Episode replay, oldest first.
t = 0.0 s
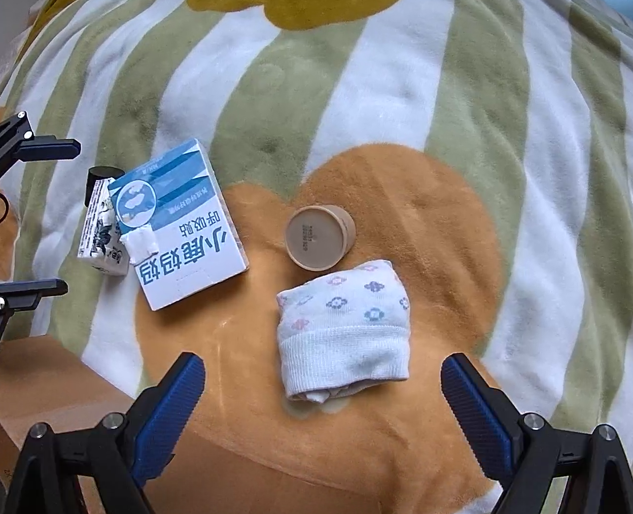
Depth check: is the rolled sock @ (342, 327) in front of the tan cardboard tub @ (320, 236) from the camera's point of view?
Yes.
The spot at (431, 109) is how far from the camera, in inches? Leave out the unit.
6.4
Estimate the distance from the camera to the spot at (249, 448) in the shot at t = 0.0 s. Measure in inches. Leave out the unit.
5.9
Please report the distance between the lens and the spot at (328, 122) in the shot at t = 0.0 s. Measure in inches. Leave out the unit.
6.6
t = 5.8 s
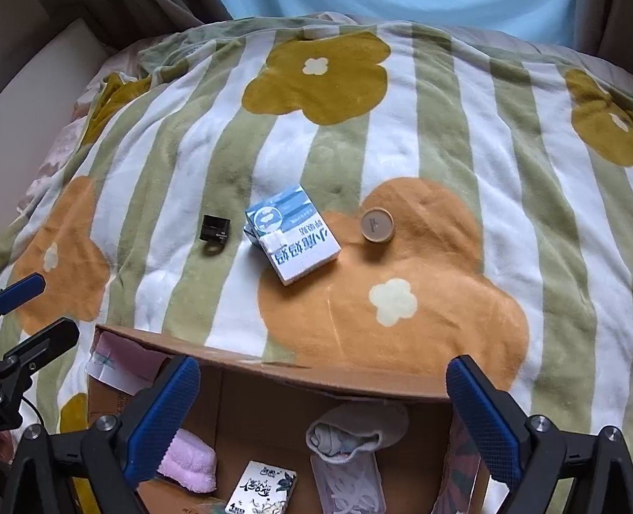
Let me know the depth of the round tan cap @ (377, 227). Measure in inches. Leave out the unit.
11.0
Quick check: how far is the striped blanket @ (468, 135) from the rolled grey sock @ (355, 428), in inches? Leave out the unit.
13.4
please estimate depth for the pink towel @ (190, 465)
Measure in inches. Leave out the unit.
8.5
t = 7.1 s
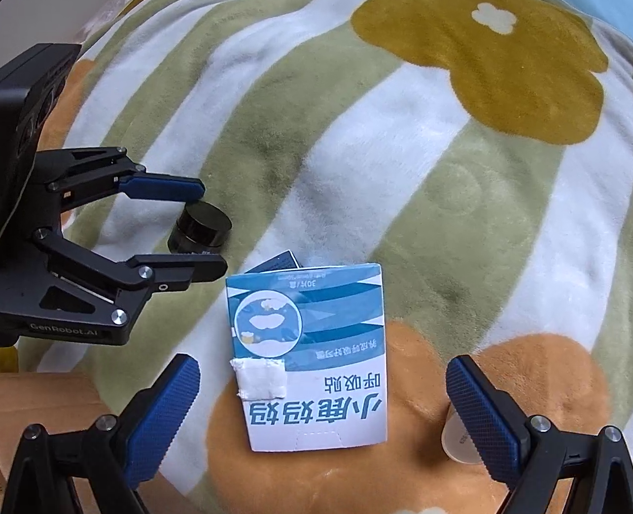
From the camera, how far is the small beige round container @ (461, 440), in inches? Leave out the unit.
4.2
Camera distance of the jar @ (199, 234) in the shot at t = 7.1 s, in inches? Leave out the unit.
6.4
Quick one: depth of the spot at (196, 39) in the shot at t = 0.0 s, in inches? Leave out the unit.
7.6
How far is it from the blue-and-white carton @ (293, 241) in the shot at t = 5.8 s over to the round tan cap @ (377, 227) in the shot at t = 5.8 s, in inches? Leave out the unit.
3.1
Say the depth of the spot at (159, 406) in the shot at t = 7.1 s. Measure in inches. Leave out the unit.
2.9
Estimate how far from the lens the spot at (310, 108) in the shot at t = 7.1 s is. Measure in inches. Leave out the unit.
6.9
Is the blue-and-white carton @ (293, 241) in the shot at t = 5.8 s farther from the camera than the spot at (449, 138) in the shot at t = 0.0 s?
Yes.
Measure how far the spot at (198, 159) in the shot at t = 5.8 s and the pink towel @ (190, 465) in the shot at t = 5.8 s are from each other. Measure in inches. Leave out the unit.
14.0
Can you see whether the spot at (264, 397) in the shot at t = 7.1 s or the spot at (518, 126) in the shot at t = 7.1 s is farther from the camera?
spot at (518, 126) in the shot at t = 7.1 s
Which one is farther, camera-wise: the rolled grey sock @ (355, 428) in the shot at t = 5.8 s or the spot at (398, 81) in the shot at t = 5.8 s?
spot at (398, 81) in the shot at t = 5.8 s
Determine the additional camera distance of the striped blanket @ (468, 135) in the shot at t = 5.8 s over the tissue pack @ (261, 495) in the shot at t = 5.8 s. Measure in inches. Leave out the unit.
4.9
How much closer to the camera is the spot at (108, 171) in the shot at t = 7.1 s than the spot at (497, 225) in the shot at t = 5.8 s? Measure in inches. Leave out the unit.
5.1
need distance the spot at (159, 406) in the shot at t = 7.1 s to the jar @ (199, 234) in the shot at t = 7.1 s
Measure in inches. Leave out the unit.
4.2
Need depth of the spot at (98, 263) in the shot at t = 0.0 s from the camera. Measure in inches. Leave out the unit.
6.4
